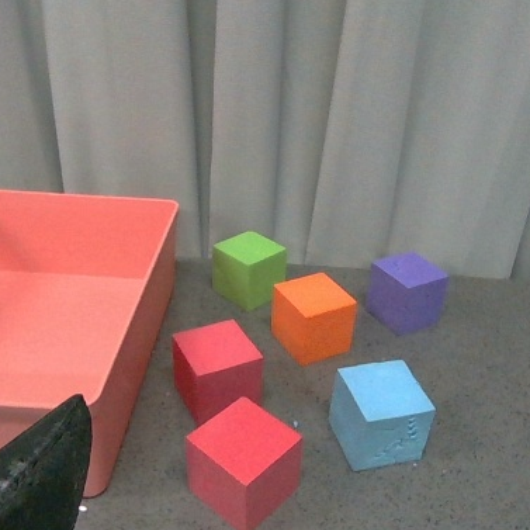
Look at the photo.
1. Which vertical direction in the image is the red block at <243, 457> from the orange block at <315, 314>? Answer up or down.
down
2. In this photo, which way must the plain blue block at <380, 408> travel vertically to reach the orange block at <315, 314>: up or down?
up
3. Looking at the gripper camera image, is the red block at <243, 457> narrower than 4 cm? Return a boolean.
false
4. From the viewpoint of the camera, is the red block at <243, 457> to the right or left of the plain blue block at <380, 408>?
left
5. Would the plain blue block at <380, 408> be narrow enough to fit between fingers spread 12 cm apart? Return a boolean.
true
